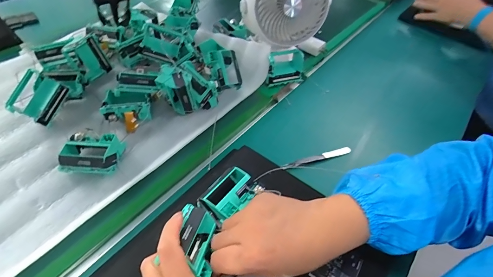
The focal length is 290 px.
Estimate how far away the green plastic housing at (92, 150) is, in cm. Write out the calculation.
Edges: (61, 150), (123, 153)
Real size ≈ 8.4 cm
Size in the image = √((123 - 61)² + (153 - 150)²) = 62 px
Depth = focal length · real size / size in the image = 290 · 8.4 / 62 = 39.3 cm
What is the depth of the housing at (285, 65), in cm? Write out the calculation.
Edges: (284, 49), (284, 84)
Real size ≈ 6.6 cm
Size in the image = 84 - 49 = 35 px
Depth = focal length · real size / size in the image = 290 · 6.6 / 35 = 54.7 cm
